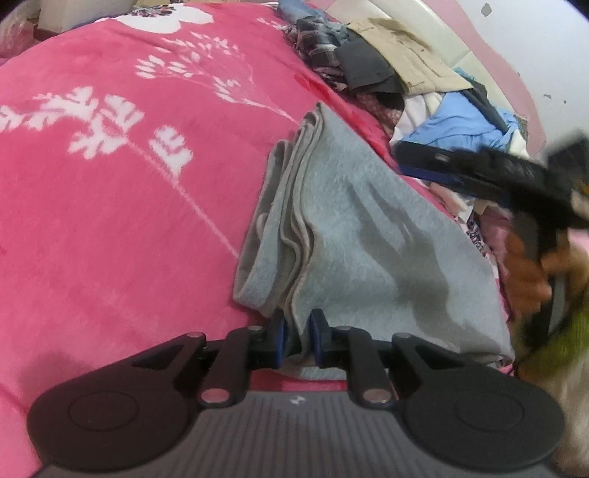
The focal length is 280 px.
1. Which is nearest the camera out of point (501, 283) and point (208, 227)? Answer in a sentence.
Point (208, 227) is closest.
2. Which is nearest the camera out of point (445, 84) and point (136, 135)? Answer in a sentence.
Point (136, 135) is closest.
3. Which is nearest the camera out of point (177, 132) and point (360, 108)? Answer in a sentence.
Point (177, 132) is closest.
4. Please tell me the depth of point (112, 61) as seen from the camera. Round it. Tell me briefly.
18 centimeters, roughly.
